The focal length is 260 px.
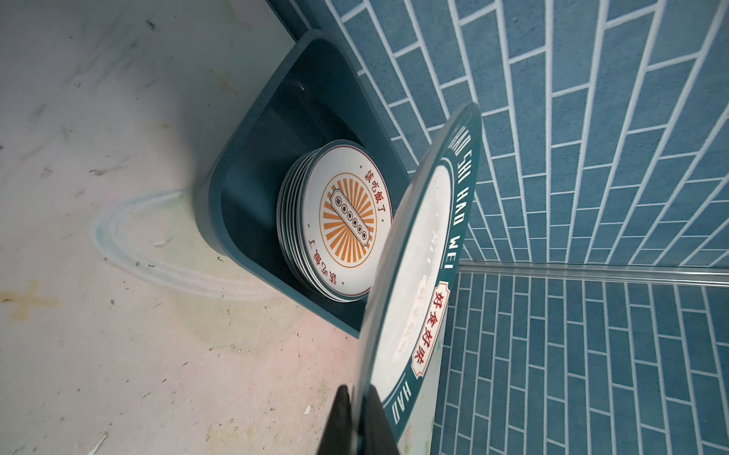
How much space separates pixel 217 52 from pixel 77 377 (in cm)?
27.3

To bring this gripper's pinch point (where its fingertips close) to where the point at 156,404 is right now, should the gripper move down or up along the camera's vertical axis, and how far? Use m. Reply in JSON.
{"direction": "down", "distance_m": 0.068}

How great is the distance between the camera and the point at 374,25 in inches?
11.99

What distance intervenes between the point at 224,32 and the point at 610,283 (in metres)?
0.968

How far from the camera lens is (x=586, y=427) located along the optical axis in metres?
0.611

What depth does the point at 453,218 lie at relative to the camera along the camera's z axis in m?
0.187

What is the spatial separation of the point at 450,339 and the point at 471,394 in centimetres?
15.7

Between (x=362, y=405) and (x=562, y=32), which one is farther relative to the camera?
(x=562, y=32)

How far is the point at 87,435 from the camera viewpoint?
0.177 m

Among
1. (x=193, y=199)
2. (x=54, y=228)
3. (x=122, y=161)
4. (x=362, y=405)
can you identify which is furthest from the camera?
(x=193, y=199)

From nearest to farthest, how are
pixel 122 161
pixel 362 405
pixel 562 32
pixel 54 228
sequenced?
pixel 362 405 → pixel 54 228 → pixel 122 161 → pixel 562 32

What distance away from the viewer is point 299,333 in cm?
32.9

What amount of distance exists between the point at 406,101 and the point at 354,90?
11.7 centimetres

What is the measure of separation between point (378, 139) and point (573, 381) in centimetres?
76.2

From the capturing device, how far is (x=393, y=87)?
37.1cm

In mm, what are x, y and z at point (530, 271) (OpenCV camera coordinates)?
(545, 67, 790)

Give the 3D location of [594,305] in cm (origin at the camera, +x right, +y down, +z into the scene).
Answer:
(64.8, 14.1, 68.7)

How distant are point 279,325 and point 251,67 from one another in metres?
0.271

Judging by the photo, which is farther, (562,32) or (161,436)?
(562,32)

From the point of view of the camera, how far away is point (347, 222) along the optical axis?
0.317 m

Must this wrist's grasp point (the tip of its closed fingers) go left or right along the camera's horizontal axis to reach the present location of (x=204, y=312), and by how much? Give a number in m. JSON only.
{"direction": "left", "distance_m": 0.139}

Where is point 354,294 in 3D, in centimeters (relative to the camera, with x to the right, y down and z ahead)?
(-0.1, 5.3, 31.7)

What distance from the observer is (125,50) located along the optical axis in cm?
19.3

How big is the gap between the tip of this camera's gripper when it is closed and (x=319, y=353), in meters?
0.281

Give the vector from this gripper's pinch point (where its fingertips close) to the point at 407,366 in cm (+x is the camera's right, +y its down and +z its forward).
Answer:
(3.8, 2.8, 8.8)

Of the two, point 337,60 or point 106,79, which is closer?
point 106,79

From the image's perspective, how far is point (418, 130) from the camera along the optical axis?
429 mm
